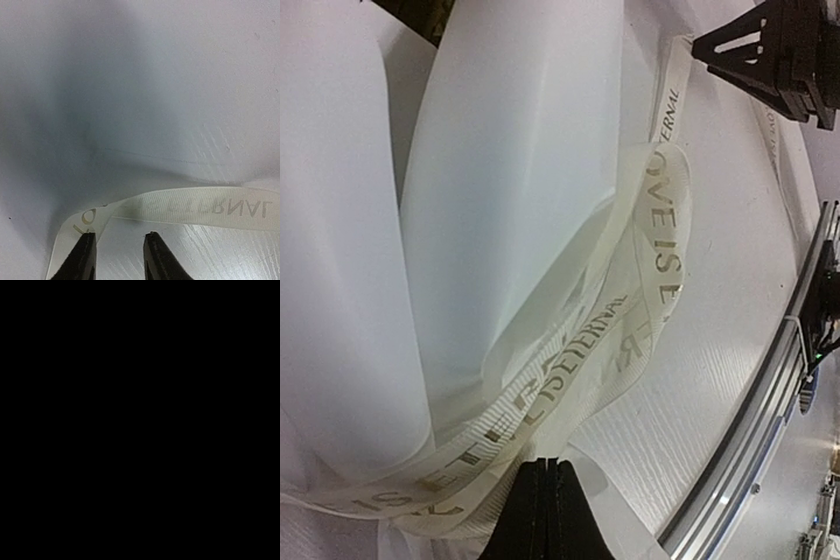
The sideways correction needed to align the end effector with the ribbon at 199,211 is 4.1 cm to the right.
